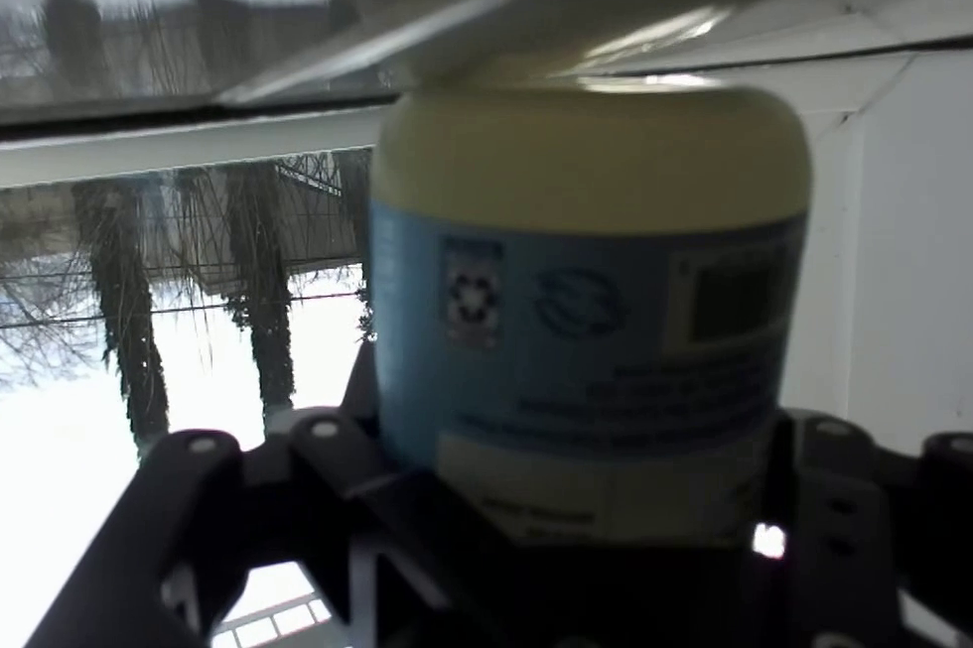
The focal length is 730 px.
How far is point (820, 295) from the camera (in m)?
0.312
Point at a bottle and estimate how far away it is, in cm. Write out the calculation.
Location: (588, 212)
Endpoints: (590, 89), (590, 541)
Size in the image = 541 − 89 = 452 px
Physical size ≈ 5.8 cm
Depth = focal length × physical size ÷ size in the image = 730 × 5.8 ÷ 452 = 9.4 cm
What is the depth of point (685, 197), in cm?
8.5
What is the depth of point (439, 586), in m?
0.080
